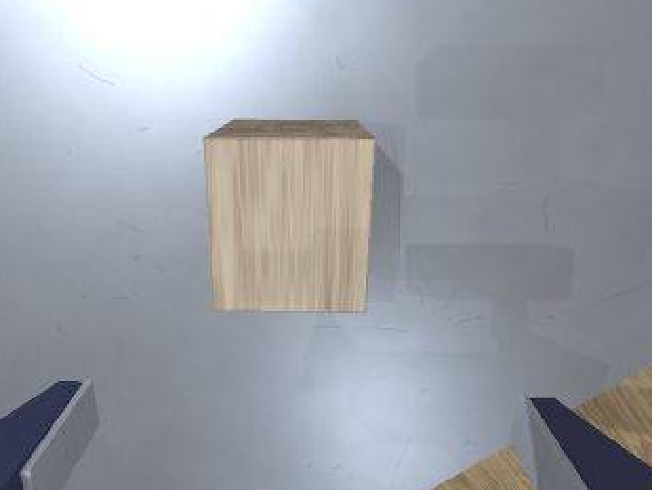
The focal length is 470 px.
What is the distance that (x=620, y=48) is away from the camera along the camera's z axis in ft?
0.666

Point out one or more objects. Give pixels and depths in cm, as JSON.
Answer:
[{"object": "block", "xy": [290, 214], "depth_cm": 15.7}]

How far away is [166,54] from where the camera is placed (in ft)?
0.641

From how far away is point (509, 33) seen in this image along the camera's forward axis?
7.83 inches

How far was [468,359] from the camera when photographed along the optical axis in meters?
0.255

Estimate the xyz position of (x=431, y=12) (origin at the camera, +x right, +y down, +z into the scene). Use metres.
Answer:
(0.043, -0.098, 0.194)

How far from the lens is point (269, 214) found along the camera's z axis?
157mm

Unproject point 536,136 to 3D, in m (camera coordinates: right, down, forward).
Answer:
(0.093, -0.049, 0.215)

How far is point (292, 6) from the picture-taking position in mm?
191

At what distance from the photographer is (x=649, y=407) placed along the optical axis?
124.5 centimetres

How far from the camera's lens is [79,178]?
0.213 m
